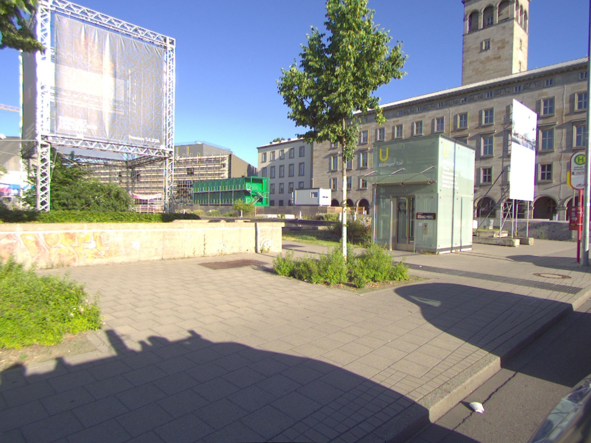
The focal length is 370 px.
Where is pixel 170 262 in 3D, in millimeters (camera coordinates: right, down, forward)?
(-3036, 952, 8759)

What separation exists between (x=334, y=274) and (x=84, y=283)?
4.52 metres

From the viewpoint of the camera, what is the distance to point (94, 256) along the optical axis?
8168mm

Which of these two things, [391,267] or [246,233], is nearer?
[391,267]

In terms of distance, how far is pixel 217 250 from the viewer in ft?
34.3

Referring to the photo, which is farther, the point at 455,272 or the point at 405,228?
the point at 405,228

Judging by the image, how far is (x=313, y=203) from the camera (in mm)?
63898

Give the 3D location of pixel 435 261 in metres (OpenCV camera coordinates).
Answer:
(4.15, 1.13, 11.10)

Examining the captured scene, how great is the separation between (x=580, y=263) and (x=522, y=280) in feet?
15.5

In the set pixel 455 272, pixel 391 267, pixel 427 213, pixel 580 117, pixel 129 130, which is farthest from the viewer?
pixel 580 117

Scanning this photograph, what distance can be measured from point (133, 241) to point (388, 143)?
34.3 feet

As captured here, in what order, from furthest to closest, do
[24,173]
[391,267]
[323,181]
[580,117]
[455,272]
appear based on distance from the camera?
[323,181]
[580,117]
[24,173]
[455,272]
[391,267]

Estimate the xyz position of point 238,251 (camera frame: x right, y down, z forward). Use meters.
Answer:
(-1.72, 0.87, 10.97)

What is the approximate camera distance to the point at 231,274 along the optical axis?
7.50 m

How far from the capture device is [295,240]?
16492 mm

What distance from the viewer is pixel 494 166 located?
53623mm

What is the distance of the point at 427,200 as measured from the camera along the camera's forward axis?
13888mm

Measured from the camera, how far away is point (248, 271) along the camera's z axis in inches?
314

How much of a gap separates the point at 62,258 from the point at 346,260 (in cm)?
626

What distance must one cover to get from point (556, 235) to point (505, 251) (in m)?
13.9

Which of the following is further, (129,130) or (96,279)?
(129,130)

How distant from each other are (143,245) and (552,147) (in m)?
55.1

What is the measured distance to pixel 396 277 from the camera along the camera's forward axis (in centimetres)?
808
